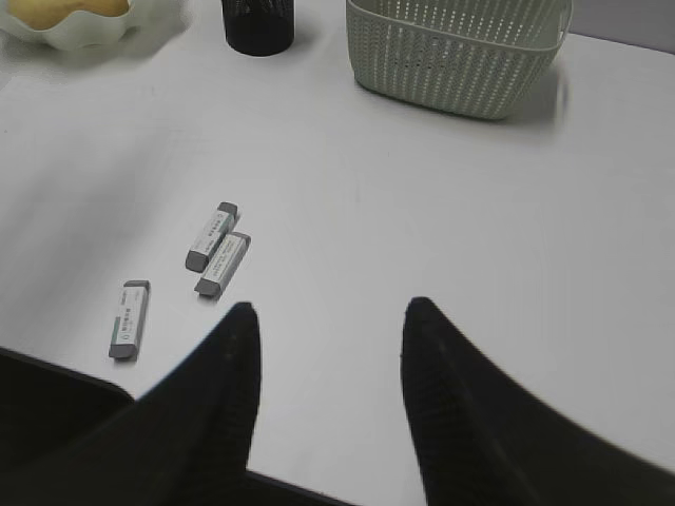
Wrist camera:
Q1. Give the pixel coordinates of any erasers.
A1. (x=212, y=235)

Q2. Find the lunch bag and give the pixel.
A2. I can't see the lunch bag here.

Q3. What's the spatial distance between the surface at (x=400, y=426) and the surface at (x=481, y=229), in mm? Roughly is fine. Reply in plain English.
A3. The 3D distance between the surface at (x=400, y=426) and the surface at (x=481, y=229) comes to 172 mm.

Q4. So how far away from us is the plate in this picture, in mm? Roughly is fine. Reply in plain English.
A4. Seen from the camera, the plate lies at a depth of 501 mm.

Q5. Point to a pen holder, then give the depth in mm.
A5. (x=255, y=23), 522 mm

